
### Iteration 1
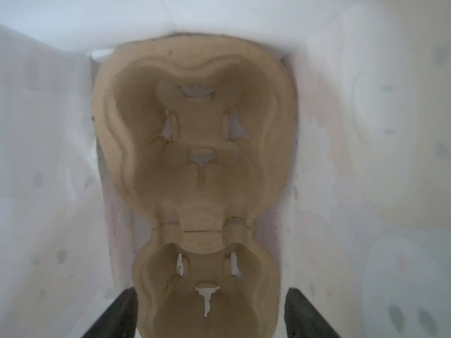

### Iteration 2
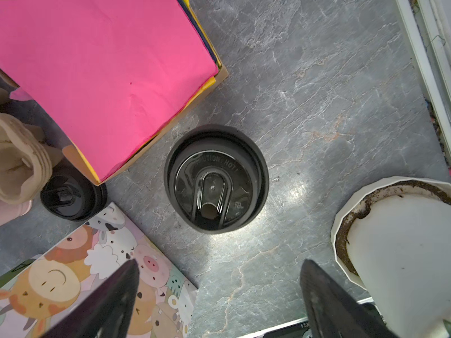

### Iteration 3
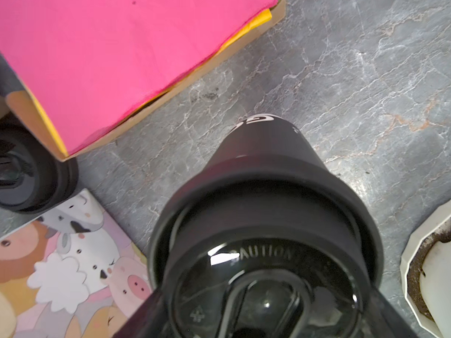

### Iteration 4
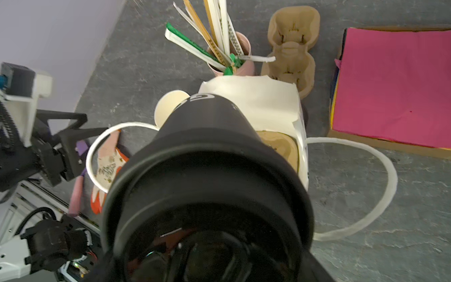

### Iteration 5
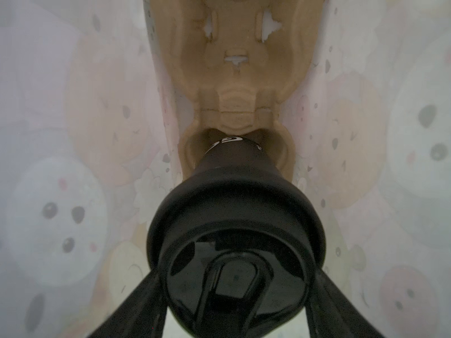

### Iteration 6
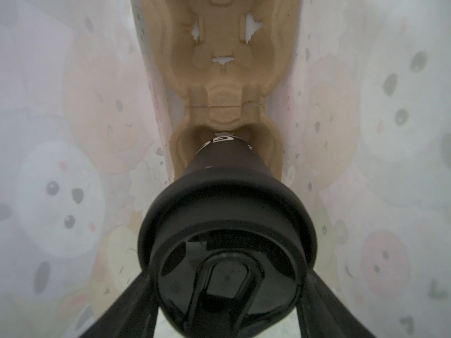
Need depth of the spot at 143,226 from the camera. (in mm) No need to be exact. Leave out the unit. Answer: 83
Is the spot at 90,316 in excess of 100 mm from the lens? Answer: yes
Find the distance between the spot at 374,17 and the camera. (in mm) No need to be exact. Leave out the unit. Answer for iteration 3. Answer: 181
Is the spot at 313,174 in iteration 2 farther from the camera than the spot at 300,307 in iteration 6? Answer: yes
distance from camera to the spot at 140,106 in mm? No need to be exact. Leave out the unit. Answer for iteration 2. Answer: 205
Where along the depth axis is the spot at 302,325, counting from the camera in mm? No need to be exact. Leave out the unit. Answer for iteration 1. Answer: 74
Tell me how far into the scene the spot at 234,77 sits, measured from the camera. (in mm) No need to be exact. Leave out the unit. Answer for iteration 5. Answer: 137
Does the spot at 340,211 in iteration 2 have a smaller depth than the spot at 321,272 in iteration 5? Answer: no
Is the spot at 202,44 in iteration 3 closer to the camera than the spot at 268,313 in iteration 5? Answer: no
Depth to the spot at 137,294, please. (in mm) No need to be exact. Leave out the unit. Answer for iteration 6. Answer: 76
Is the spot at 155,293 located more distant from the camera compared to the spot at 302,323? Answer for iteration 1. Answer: yes
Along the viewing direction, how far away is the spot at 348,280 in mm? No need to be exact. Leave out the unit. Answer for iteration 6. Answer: 183
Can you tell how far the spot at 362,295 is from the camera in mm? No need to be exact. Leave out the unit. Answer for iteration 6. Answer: 172
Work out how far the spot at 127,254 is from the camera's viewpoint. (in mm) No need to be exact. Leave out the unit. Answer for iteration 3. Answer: 289
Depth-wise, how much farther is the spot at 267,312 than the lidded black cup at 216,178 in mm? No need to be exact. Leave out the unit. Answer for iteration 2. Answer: 199
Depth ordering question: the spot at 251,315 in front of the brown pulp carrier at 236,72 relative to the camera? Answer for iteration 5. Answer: yes
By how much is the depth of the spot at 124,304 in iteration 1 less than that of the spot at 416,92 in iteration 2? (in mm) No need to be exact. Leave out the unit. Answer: 146
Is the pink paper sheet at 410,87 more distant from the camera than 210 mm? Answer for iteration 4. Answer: yes
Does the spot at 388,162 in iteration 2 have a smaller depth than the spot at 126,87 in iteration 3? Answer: no
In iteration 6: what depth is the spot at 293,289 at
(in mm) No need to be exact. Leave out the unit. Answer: 86
